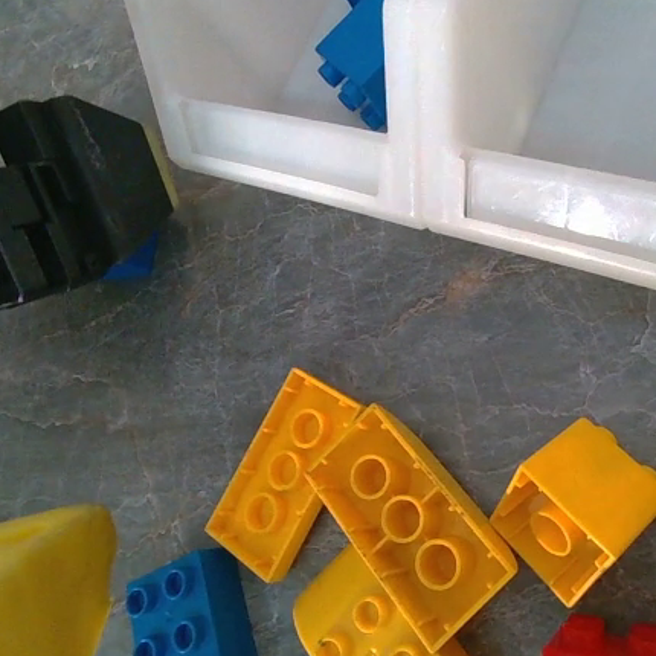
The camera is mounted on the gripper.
Q: Of the blue brick seen at <186, 606> and the red lego seen at <583, 652>, how many sit further right in the photo than the red lego seen at <583, 652>: one or none?
A: none
Q: Which side of the blue brick seen at <186, 606>, right or left from the camera's view, is farther from the red lego seen at <583, 652> for a hand to reach in?
A: left
